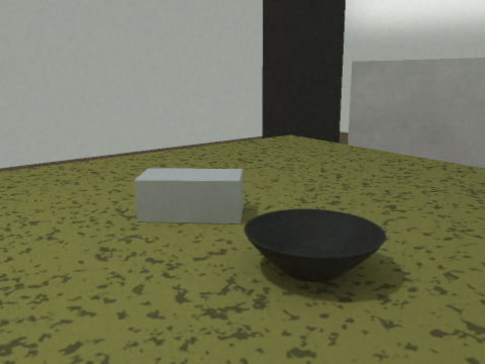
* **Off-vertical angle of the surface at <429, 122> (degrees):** 0°
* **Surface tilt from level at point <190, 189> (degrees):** 90°
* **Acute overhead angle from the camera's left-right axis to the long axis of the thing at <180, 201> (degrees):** 3°
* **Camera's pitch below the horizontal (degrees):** 14°
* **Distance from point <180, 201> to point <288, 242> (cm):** 10.0 cm
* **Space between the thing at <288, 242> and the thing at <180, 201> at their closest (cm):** 5.0 cm
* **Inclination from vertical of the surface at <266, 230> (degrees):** 41°
